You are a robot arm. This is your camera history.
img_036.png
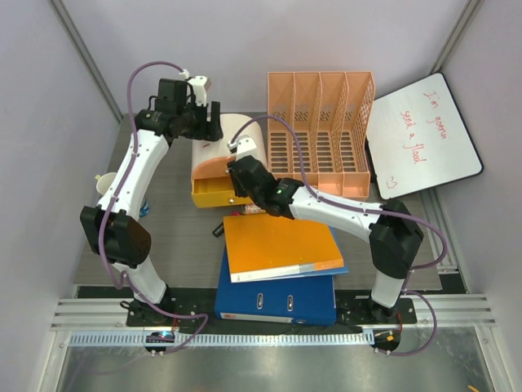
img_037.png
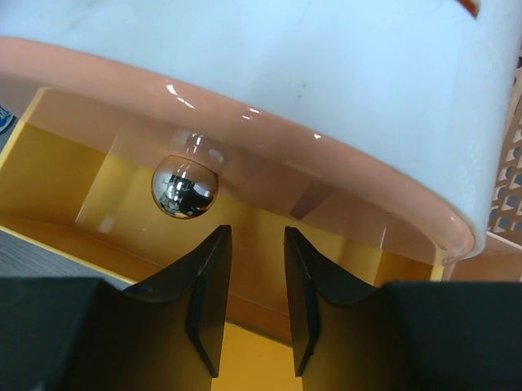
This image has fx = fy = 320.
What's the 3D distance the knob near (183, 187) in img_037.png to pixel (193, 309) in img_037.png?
Approx. 45 millimetres.
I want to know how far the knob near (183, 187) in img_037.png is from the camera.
Approx. 104 millimetres.
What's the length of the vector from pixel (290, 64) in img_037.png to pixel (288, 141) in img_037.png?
Approx. 17 millimetres.
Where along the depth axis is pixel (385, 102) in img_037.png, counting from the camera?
Approx. 76 millimetres.
